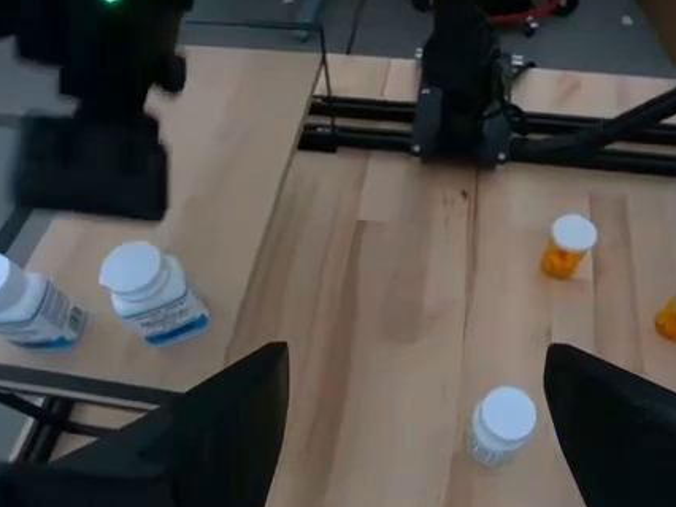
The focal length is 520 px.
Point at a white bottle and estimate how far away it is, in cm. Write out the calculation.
Position in the image: (505, 417)
Endpoints: (478, 406), (522, 445)
Size in pixels = √((522 - 478)² + (445 - 406)²) = 59 px
Real size ≈ 4.5 cm
Distance from the camera = focal length · real size / size in pixels = 520 · 4.5 / 59 = 39.7 cm
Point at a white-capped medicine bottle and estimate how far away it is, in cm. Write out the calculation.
Position in the image: (11, 300)
Endpoints: (0, 335), (33, 271)
Size in pixels = √((33 - 0)² + (335 - 271)²) = 72 px
Real size ≈ 5.0 cm
Distance from the camera = focal length · real size / size in pixels = 520 · 5.0 / 72 = 36.1 cm
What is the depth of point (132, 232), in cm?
44.5
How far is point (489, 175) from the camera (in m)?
0.66
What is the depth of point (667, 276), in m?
0.58
